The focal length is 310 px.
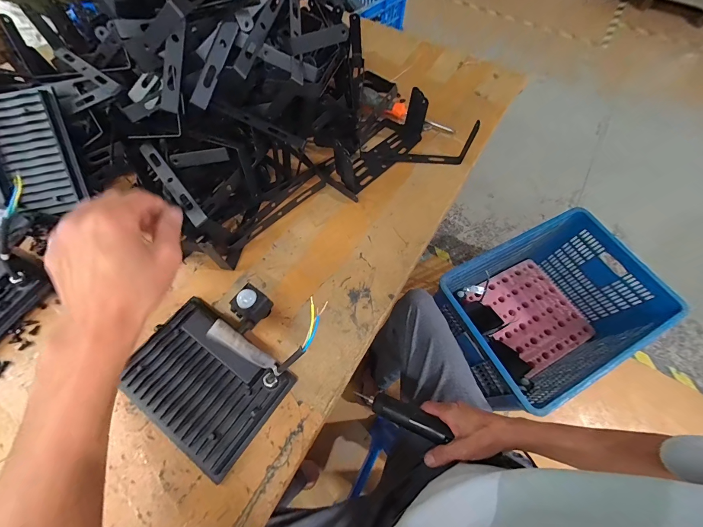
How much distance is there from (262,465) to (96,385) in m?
0.201

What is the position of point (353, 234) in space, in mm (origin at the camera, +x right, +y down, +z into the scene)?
(4, -45, 468)

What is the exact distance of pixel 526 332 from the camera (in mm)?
1154

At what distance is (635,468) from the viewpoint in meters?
0.339

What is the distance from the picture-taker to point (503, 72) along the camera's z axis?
0.649 metres

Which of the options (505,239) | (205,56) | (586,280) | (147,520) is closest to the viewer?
(147,520)

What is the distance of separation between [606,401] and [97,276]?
1.535 m

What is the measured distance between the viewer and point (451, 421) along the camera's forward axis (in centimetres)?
44.3

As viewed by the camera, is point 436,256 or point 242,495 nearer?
point 242,495

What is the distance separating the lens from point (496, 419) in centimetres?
42.2

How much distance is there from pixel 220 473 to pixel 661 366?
4.901 ft

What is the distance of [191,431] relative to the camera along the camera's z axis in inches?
13.03

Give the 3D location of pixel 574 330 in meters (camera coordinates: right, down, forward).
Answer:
(0.847, 0.255, 1.161)

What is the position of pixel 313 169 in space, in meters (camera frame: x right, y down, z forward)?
(-0.061, -0.150, 0.486)

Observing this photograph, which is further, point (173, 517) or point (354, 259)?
point (354, 259)

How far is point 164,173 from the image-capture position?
16.31 inches

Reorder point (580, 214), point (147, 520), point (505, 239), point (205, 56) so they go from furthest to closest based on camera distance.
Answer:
point (505, 239) > point (580, 214) > point (205, 56) > point (147, 520)

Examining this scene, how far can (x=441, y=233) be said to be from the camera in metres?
1.362

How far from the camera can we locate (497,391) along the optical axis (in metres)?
0.852

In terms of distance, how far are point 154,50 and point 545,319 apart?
53.57 inches

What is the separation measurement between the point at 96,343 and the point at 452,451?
434 mm

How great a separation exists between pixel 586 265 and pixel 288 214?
1.106 m

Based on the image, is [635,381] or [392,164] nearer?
[392,164]
